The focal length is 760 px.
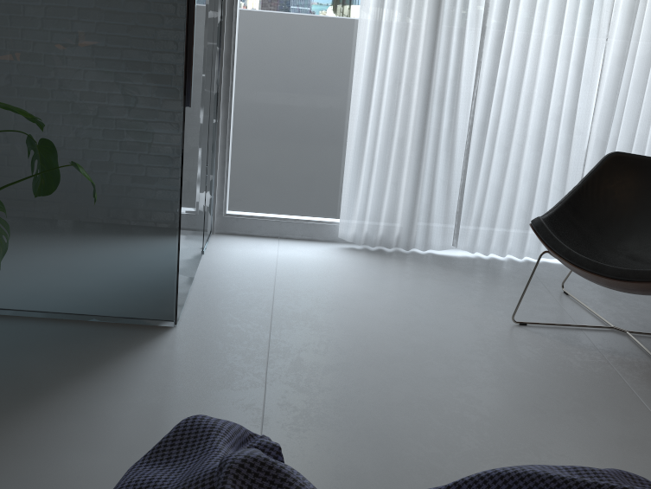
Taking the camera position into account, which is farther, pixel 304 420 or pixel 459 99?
pixel 459 99

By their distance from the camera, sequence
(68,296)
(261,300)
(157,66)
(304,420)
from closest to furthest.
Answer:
(304,420), (157,66), (68,296), (261,300)

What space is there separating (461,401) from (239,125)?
78.3 inches

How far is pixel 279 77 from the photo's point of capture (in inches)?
152

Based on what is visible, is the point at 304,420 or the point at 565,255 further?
the point at 565,255

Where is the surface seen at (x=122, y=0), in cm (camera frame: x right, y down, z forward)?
(-69, -82, 253)

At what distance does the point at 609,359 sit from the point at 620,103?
1486 mm

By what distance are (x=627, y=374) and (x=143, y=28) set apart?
2.13 meters

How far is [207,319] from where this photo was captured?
9.80 feet

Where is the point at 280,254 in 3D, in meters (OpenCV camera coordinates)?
(-0.22, 0.05, 3.81)

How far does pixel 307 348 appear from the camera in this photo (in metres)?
2.83

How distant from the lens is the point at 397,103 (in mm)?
3765

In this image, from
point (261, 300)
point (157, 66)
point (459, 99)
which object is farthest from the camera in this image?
point (459, 99)

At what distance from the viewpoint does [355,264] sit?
3764mm

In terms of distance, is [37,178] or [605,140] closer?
[37,178]

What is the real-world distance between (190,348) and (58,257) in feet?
1.97

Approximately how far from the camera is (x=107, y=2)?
8.29ft

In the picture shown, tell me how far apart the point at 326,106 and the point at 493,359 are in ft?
5.42

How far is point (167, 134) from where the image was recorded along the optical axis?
2675mm

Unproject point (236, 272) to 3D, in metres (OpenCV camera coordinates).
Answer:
(-0.41, 0.13, 3.51)

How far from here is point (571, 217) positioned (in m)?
3.33

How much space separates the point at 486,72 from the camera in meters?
3.78

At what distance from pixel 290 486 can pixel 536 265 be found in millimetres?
2374
